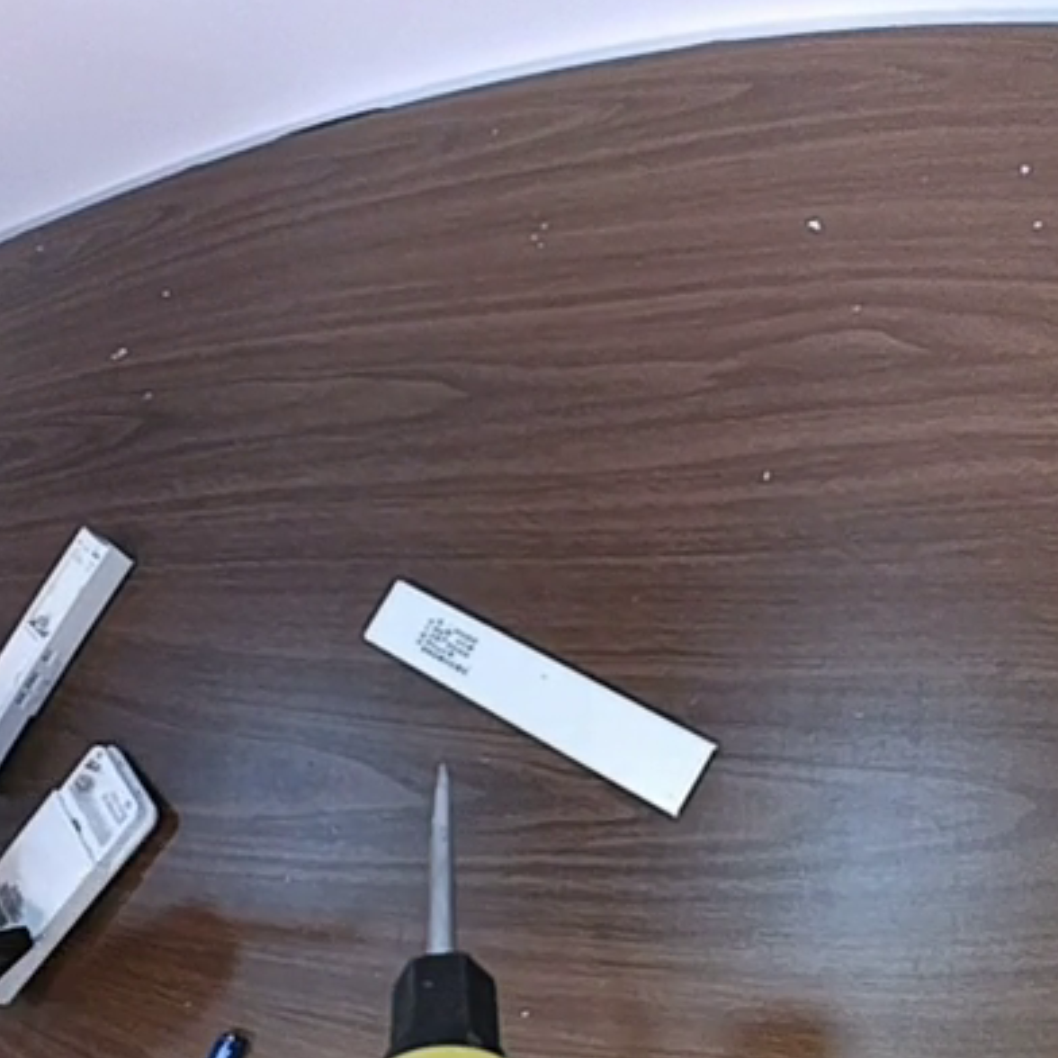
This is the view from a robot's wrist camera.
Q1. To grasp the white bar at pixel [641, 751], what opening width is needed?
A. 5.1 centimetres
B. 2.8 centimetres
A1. B

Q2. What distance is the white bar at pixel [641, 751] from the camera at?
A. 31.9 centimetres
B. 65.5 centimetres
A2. A

